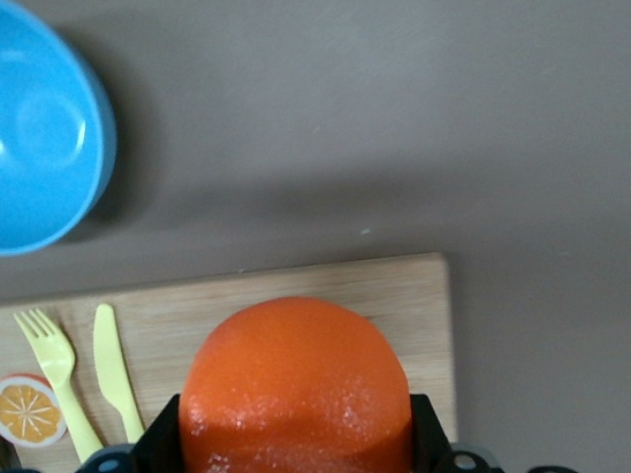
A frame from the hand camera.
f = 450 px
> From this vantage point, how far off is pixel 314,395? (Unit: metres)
The camera is 0.116 m from pixel 314,395.
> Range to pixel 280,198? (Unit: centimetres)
I'd estimate 29.3 cm.
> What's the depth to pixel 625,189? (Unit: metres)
The camera is 0.282 m from pixel 625,189.
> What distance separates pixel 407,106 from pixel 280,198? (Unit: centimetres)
~9.9 cm
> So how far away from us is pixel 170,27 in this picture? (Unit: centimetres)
Roughly 27.0 cm.
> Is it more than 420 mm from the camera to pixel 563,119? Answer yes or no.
No.
